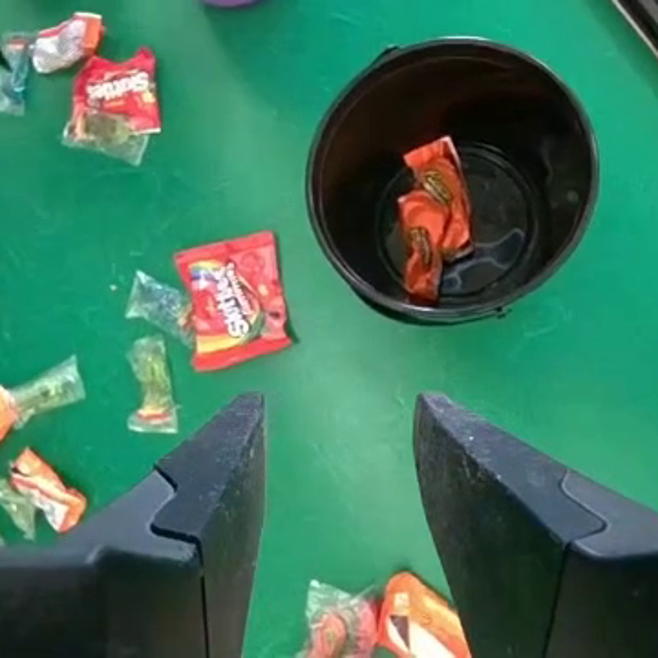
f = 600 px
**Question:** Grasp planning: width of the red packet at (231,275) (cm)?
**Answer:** 6.9

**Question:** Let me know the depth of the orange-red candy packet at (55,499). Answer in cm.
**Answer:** 47.6

